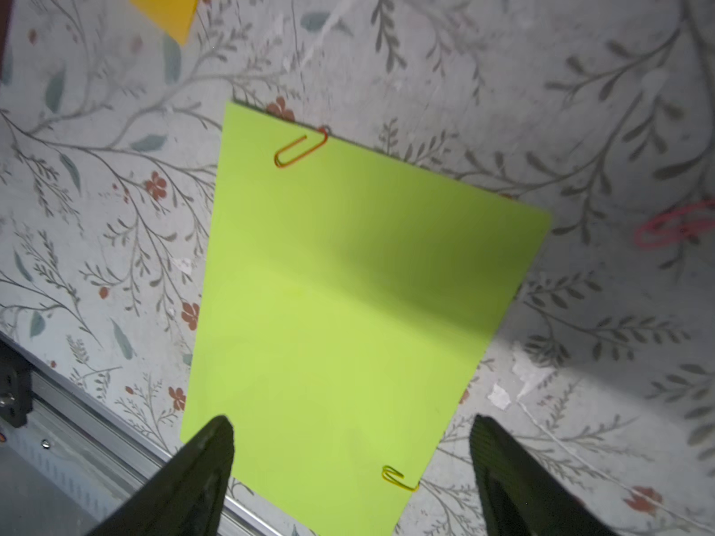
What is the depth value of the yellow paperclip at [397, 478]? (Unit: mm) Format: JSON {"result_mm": 161}
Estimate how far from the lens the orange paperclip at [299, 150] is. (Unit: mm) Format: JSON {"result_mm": 137}
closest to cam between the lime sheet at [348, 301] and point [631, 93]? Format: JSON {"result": "point [631, 93]"}
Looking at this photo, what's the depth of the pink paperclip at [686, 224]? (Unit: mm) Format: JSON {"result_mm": 101}
